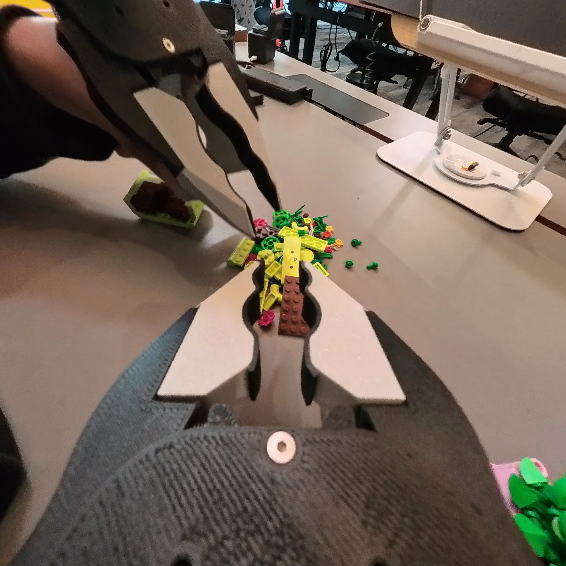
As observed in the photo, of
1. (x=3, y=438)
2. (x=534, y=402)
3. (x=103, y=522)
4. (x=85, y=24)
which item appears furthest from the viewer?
(x=534, y=402)

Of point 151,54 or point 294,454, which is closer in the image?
point 294,454

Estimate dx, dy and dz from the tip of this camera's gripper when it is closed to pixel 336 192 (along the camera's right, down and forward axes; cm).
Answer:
(6.9, -10.3, 15.4)

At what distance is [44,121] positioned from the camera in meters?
0.166

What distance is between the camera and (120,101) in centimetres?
12.0

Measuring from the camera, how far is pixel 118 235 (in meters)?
0.230

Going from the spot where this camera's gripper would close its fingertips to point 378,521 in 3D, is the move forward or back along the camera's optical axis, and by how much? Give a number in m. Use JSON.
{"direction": "back", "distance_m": 0.112}

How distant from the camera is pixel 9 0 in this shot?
1.225 ft

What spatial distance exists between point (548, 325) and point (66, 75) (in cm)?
41.3

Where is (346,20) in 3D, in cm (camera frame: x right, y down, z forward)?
(40.4, -166.3, 150.4)

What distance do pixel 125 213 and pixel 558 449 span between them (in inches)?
15.95

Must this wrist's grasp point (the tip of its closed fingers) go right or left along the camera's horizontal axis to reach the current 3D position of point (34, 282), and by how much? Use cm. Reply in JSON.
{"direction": "left", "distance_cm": 20.2}

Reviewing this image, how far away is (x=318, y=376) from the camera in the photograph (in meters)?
0.069

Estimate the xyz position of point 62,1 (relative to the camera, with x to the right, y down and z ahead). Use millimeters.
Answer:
(-99, -125, 106)

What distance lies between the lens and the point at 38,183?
0.260 meters

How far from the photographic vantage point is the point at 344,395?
0.065 metres

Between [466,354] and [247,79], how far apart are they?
22.86 inches

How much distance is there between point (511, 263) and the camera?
0.854 ft

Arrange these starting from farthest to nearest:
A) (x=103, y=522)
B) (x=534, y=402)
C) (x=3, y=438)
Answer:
(x=534, y=402) > (x=3, y=438) > (x=103, y=522)

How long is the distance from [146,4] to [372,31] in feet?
6.421

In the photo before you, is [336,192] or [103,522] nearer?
[103,522]

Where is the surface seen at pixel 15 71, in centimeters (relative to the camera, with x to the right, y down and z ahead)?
(-16.5, -13.0, 14.6)

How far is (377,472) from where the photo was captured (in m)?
0.046

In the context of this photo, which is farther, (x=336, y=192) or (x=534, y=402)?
(x=336, y=192)

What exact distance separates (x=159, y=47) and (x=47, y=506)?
0.249 metres

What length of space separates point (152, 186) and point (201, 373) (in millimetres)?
225

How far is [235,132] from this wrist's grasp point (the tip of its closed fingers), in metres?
0.102
